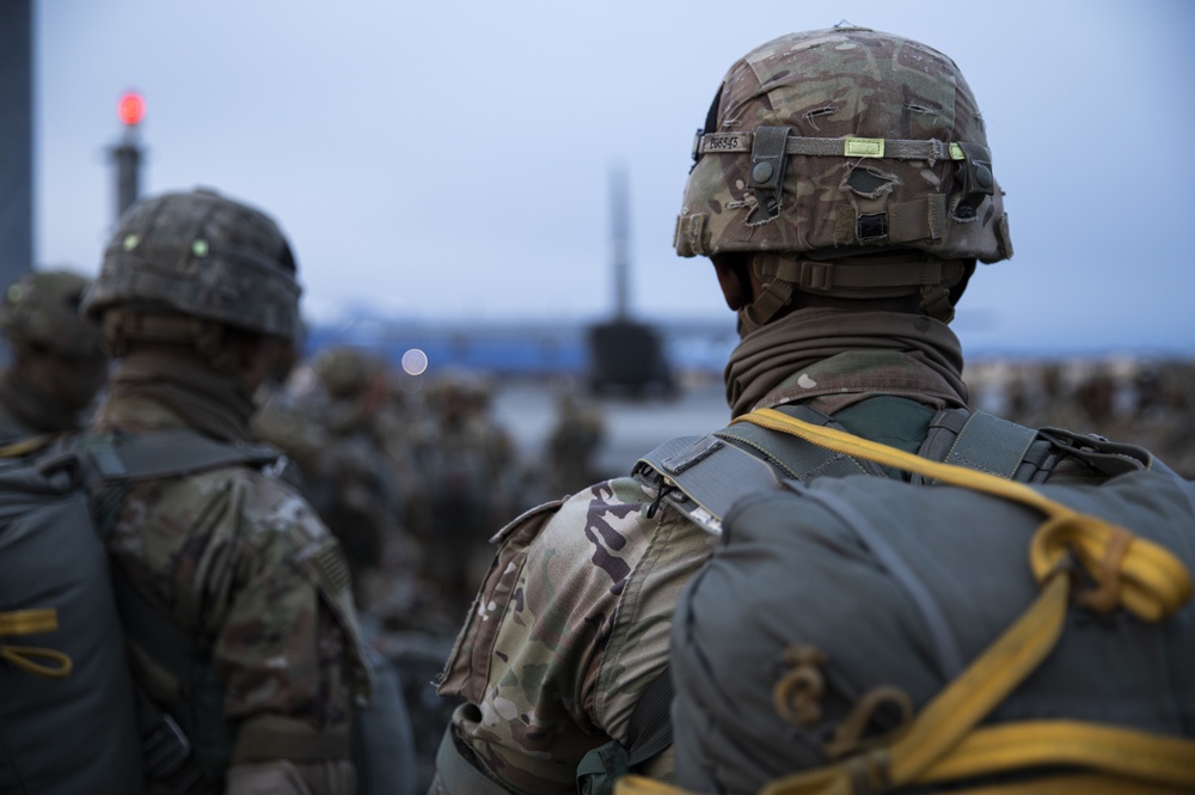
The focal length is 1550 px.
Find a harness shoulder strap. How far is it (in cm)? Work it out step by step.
Position in the image: (170, 454)
Edges: (89, 454), (280, 454)
Size in the image = 280 - 89 = 191 px
True size ~ 21.4 cm
Distance from the camera = focal length * true size / size in the image = 1550 * 21.4 / 191 = 173.7 cm
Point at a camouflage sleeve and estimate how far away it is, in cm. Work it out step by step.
Position in the image: (253, 607)
Edges: (177, 478), (347, 763)
Size in the image = sqrt((347 - 177)**2 + (763 - 478)**2) = 332 px
True size ~ 35.8 cm
Distance from the camera = focal length * true size / size in the image = 1550 * 35.8 / 332 = 167.1 cm
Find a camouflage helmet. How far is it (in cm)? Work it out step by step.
Position in the image: (846, 170)
Edges: (696, 141), (1002, 199)
Size in the image = sqrt((1002 - 696)**2 + (199 - 141)**2) = 311 px
True size ~ 27.2 cm
Distance from the camera = focal length * true size / size in the image = 1550 * 27.2 / 311 = 135.6 cm
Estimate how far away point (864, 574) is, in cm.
106.3
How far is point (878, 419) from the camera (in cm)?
131.8
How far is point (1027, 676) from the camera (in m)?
1.044
